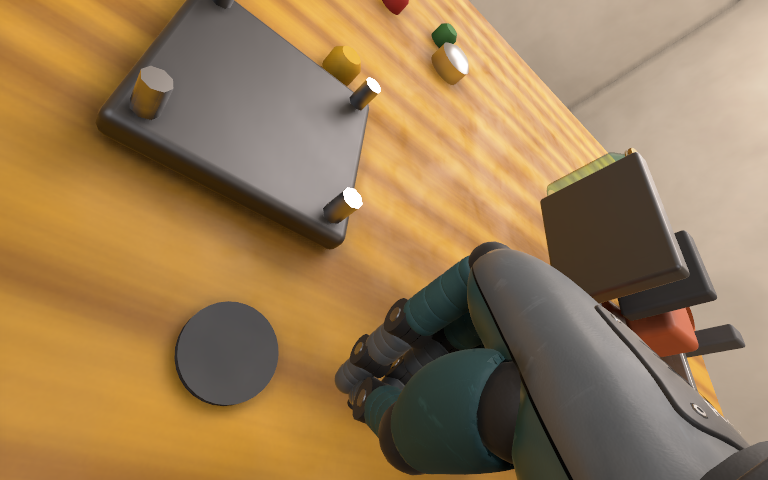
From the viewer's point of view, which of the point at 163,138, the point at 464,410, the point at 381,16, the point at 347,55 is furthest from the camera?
the point at 381,16

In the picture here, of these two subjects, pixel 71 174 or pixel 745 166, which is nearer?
pixel 71 174

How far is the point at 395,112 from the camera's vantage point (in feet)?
1.251

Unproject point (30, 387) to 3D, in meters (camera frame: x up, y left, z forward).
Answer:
(-0.053, 0.126, 0.145)

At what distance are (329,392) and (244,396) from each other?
0.163 ft

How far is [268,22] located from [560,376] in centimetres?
32.6

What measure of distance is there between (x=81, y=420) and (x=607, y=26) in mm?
2773

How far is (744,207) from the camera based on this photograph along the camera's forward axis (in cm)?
165.3

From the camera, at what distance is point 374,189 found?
1.036 feet

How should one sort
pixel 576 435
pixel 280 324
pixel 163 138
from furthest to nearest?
1. pixel 280 324
2. pixel 163 138
3. pixel 576 435

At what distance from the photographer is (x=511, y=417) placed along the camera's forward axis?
8.7 centimetres

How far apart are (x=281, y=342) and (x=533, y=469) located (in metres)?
0.162

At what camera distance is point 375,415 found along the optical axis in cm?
14.2

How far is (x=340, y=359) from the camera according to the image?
0.769 ft

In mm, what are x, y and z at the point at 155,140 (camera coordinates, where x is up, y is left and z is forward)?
(48, 110, 196)

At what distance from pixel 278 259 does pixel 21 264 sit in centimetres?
11.0

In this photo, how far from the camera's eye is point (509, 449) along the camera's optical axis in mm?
88

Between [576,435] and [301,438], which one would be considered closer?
[576,435]

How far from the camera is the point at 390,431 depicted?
0.123 m

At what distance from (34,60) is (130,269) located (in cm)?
10.9

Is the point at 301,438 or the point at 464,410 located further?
the point at 301,438

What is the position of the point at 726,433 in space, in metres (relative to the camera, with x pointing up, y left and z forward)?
(-0.035, -0.062, 0.073)

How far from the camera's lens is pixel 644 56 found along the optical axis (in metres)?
2.352
